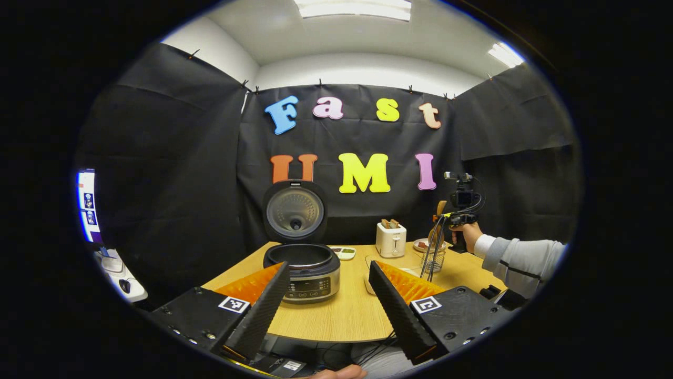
Relative to the camera, point (x=328, y=232) sits at a depth of 998 millimeters.
The camera is separated from point (x=234, y=108) by 906 millimeters.
Looking at point (x=297, y=204) and point (x=224, y=212), what sits nearer the lens is point (x=297, y=204).
The real-world distance between point (x=328, y=232) and point (x=234, y=108) is approximately 1181 millimeters.
The segment joining point (x=369, y=237) and point (x=370, y=149) has a length of 633 millimeters.
The range from the camera to point (x=230, y=166) is 931 millimeters.
Looking through the camera, point (x=370, y=149) is about 1031 millimeters away.
